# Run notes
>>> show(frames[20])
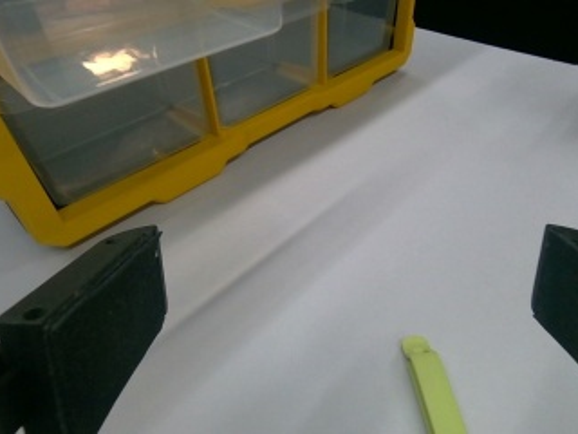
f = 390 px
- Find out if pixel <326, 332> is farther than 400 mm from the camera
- No
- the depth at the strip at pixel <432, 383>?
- ~168 mm
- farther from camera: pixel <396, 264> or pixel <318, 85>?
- Pixel <318, 85>
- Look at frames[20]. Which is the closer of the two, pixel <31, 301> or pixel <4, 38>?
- Pixel <31, 301>
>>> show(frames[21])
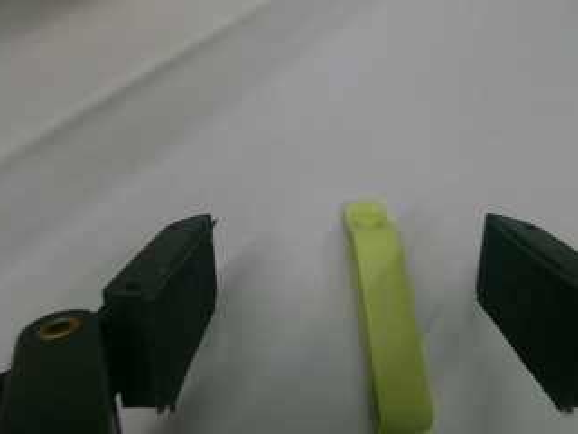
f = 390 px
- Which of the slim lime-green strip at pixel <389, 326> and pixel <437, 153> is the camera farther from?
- Pixel <437, 153>
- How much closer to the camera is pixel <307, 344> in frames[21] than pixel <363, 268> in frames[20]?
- 122 mm
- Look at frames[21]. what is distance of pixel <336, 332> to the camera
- ~110 mm
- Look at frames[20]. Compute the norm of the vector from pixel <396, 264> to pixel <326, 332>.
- ~63 mm
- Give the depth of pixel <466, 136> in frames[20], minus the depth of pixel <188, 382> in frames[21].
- 229 mm
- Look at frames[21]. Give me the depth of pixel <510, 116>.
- ~148 mm
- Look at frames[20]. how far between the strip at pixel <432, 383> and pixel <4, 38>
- ~200 mm
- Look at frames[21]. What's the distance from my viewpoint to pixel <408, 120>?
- ~146 mm
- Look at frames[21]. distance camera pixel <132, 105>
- ~146 mm
